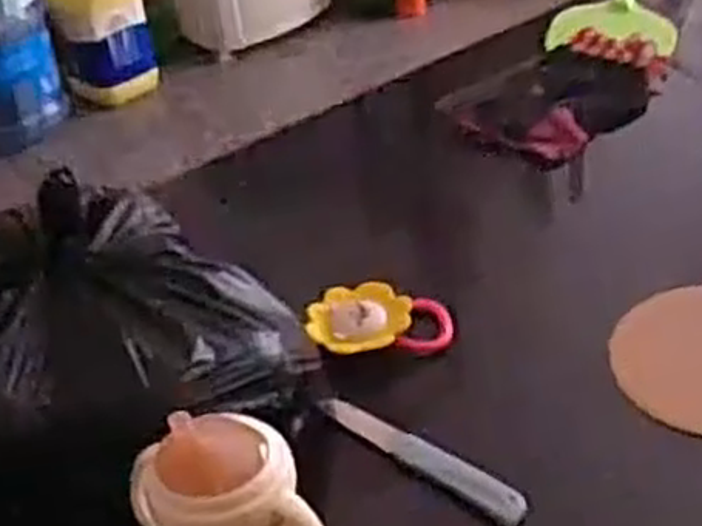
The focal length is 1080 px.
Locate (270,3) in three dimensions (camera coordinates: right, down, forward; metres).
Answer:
(-0.156, -0.519, 2.281)

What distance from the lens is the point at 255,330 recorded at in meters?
0.690

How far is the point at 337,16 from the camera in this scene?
2496 millimetres

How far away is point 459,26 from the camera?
96.49 inches

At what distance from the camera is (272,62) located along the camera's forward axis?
7.664 feet

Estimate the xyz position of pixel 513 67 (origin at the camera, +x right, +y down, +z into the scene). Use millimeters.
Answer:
(177, -213, 1192)

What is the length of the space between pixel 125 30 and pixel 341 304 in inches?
55.40

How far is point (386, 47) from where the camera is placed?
239.9cm

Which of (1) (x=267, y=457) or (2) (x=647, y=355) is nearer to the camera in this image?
(1) (x=267, y=457)

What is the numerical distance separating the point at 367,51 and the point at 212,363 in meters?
1.799

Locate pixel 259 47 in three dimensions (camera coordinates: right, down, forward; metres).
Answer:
(-0.184, -0.447, 2.351)

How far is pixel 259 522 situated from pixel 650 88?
741mm

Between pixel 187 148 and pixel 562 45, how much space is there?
722mm

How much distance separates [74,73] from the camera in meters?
2.111

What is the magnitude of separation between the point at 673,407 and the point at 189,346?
33.2 centimetres

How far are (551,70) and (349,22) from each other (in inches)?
53.09

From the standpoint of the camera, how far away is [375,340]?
80.3cm

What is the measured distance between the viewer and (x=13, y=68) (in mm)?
1985

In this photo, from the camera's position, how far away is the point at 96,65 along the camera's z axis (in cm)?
211.1

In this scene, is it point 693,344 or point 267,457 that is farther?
point 693,344
